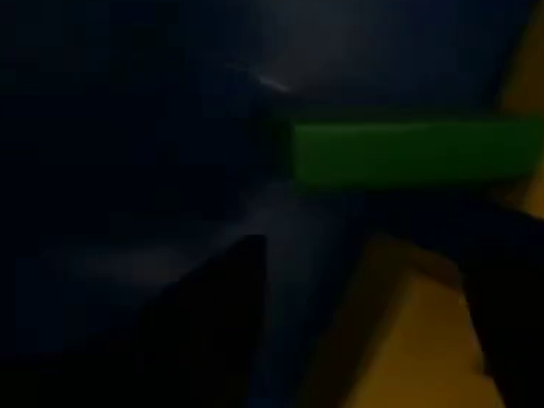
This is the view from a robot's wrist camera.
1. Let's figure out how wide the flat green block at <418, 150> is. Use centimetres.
1.3cm
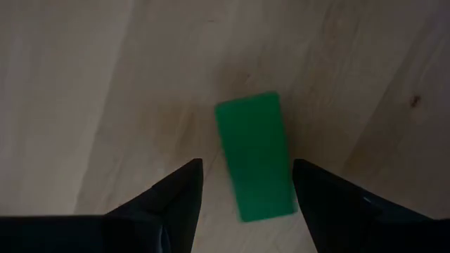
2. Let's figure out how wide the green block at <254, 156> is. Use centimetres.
3.1cm
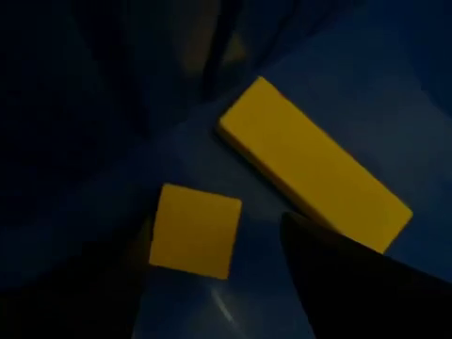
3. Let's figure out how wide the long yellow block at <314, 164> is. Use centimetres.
3.1cm
